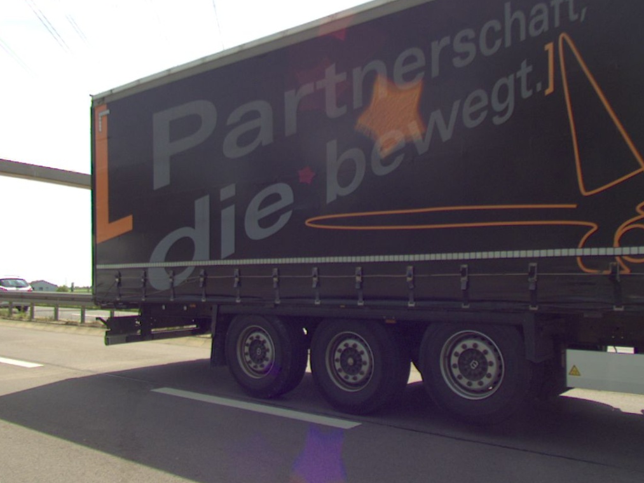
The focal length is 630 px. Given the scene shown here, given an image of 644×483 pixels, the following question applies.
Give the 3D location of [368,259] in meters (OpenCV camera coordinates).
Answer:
(0.44, 0.17, 6.11)

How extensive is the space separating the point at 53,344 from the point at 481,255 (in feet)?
33.0

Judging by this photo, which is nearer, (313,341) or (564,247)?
(564,247)

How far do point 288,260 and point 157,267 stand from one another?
89.0 inches

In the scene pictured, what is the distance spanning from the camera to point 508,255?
5277 millimetres

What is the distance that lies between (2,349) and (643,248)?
1159cm

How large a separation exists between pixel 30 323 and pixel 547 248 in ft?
49.6

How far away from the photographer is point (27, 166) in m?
28.5

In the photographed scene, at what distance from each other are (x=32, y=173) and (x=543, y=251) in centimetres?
2822

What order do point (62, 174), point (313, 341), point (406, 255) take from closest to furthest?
point (406, 255) → point (313, 341) → point (62, 174)

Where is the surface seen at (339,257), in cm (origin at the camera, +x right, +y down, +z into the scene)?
(16, 15, 631)

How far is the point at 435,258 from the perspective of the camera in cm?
568

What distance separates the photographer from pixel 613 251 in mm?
4828

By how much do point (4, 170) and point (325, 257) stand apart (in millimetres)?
25951

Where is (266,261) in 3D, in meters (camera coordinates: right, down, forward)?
(-0.62, 0.21, 6.92)

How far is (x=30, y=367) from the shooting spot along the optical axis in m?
9.51

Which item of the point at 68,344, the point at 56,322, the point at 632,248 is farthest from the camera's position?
the point at 56,322

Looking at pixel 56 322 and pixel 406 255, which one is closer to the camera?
pixel 406 255

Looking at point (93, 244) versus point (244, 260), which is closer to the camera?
point (244, 260)

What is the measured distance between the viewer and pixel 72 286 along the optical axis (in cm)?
3264

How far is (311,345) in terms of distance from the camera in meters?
6.97

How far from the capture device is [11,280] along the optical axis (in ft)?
77.8

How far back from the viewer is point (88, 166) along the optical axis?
8.92 meters
